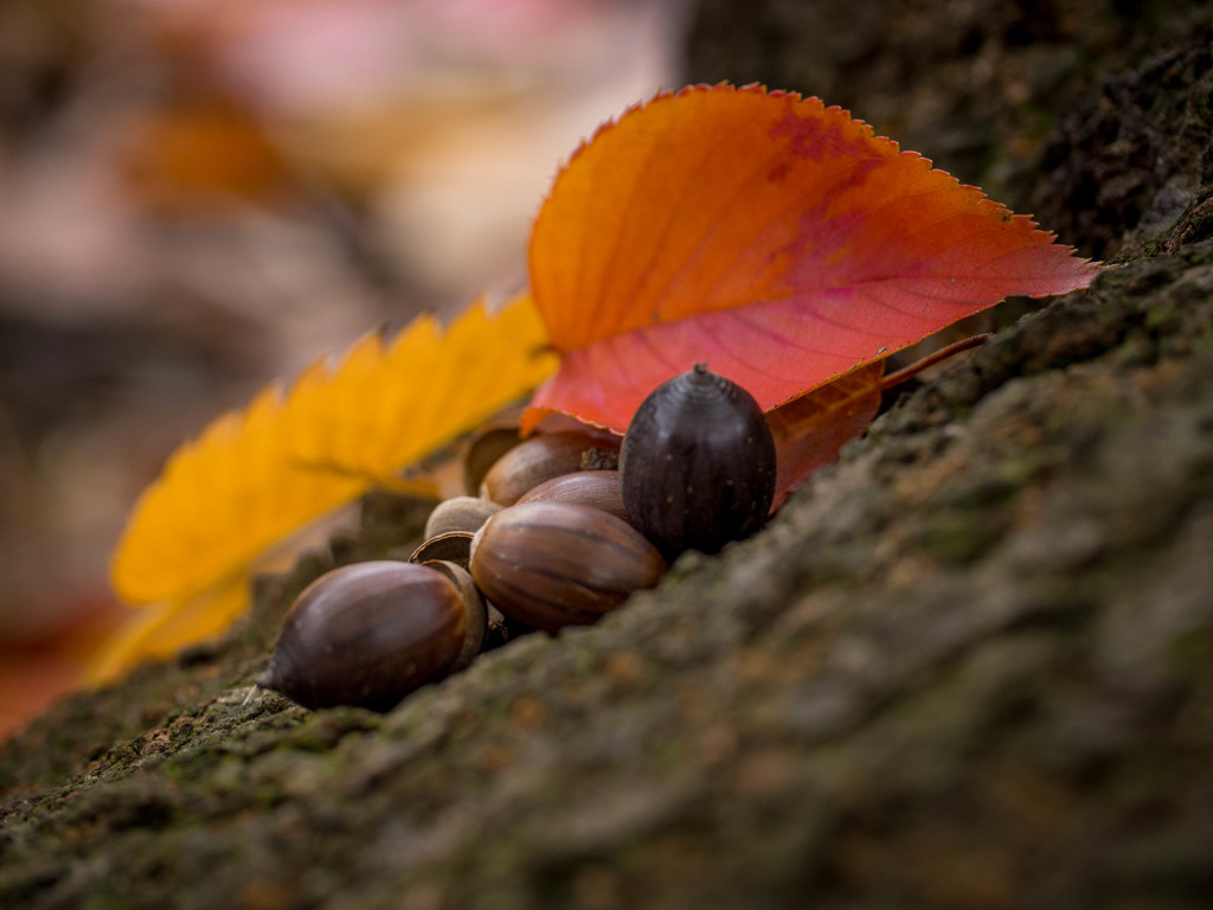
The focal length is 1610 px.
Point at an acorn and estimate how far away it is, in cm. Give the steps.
Pixel: (371, 636)
Edge pixels: (257, 679), (481, 604)
Size in pixels = sqrt((481 - 257)^2 + (679 - 604)^2) = 236 px
True size: about 1.9 cm
Distance from the camera = focal length * true size / size in pixels = 1610 * 1.9 / 236 = 13.0 cm
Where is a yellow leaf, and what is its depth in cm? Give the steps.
Pixel: (306, 462)
Edge pixels: (91, 673), (532, 302)
Size in pixels = sqrt((532 - 91)^2 + (673 - 302)^2) = 576 px
True size: about 6.8 cm
Distance from the camera = focal length * true size / size in pixels = 1610 * 6.8 / 576 = 19.0 cm
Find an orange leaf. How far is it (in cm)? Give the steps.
Pixel: (762, 250)
Edge pixels: (534, 269), (1092, 264)
Size in pixels = sqrt((1092 - 534)^2 + (269 - 264)^2) = 558 px
True size: about 5.3 cm
Distance from the camera = focal length * true size / size in pixels = 1610 * 5.3 / 558 = 15.3 cm
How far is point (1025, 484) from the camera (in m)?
0.12
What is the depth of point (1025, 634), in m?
0.11
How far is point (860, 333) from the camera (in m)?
0.15
